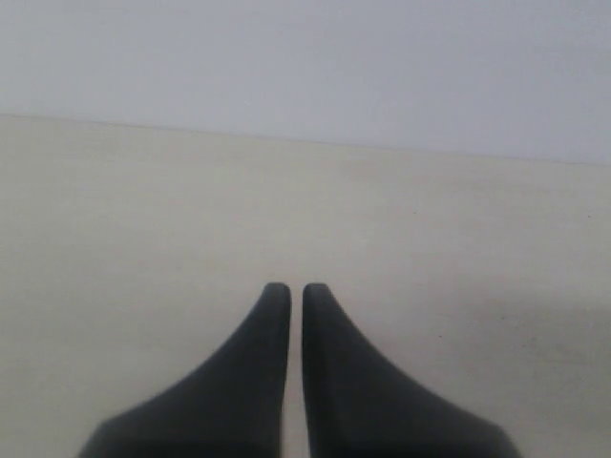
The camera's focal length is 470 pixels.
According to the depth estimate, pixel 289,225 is 0.496 metres from the camera.
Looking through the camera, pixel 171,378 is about 0.326 metres away.
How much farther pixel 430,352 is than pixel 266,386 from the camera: 0.293 metres.
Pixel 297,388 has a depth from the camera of 0.336 metres.
